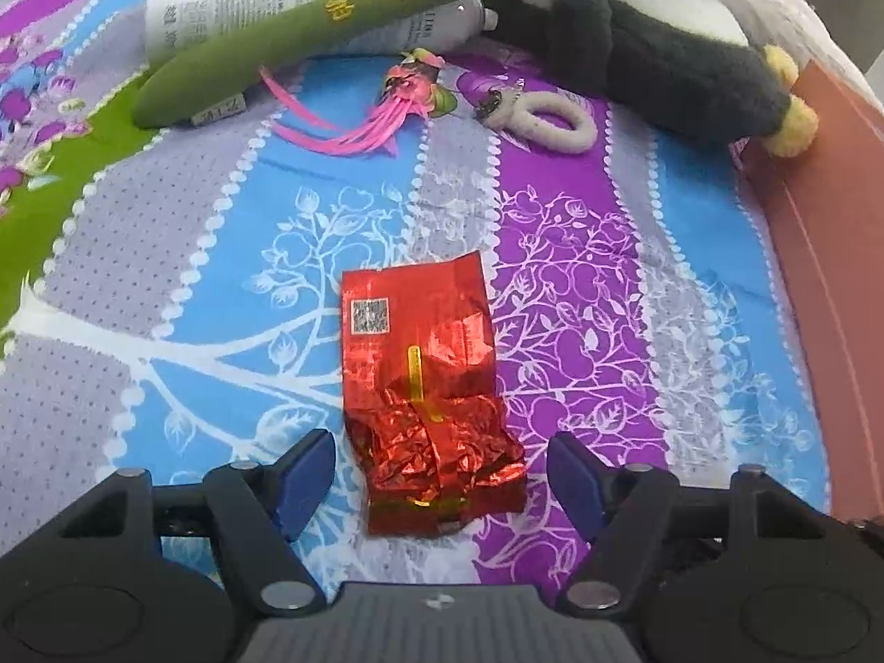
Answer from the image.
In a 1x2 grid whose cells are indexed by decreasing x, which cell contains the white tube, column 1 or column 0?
column 1
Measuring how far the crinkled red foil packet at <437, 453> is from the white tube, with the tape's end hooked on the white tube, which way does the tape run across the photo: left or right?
right
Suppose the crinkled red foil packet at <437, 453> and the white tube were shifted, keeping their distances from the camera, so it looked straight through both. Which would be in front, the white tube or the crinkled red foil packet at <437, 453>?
the crinkled red foil packet
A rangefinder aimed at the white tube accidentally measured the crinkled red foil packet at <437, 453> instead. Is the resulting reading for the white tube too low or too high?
too low
